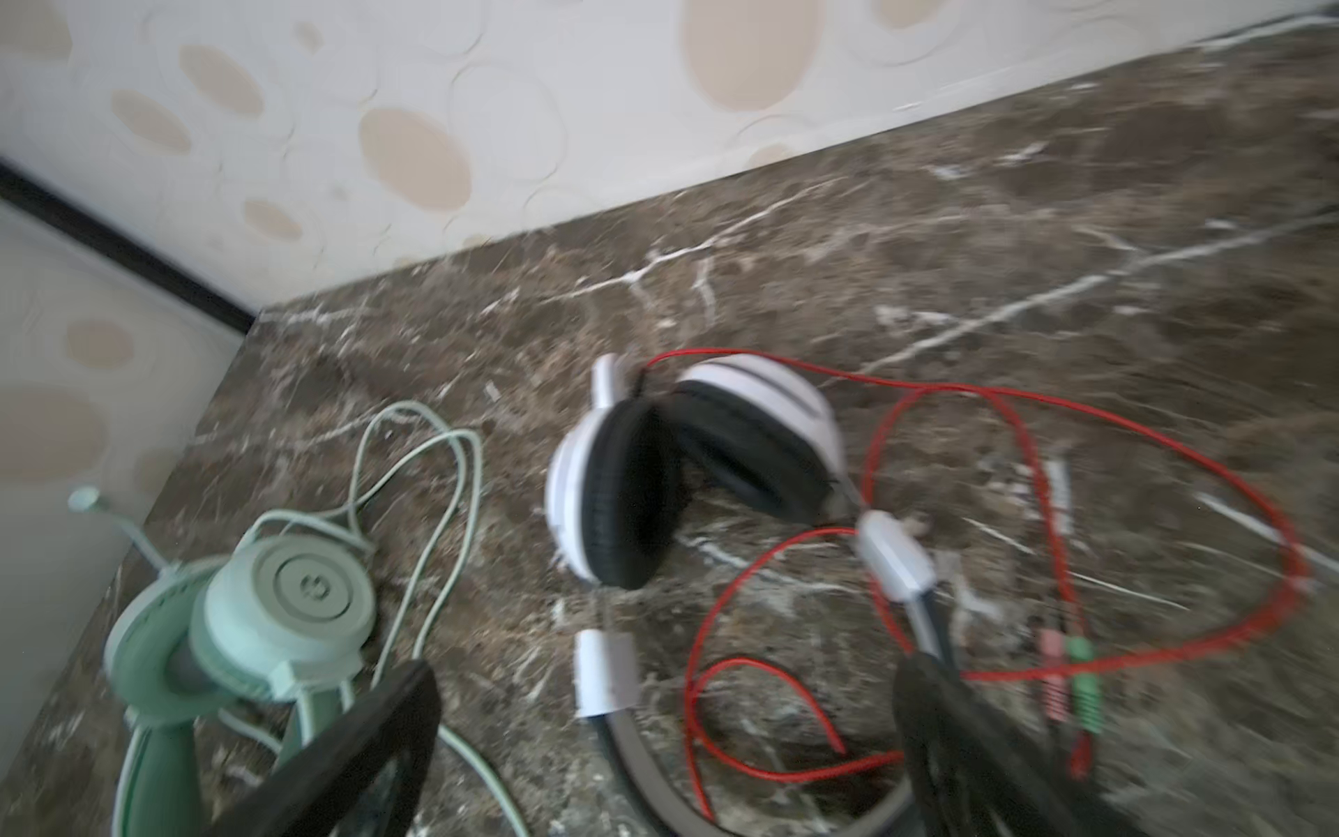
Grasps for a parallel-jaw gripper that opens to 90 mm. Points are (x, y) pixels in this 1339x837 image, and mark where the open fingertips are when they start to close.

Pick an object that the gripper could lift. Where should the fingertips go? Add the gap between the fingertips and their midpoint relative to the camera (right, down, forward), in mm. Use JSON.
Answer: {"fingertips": [[864, 607], [945, 557]], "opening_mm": 43, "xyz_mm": [110, 75, 220]}

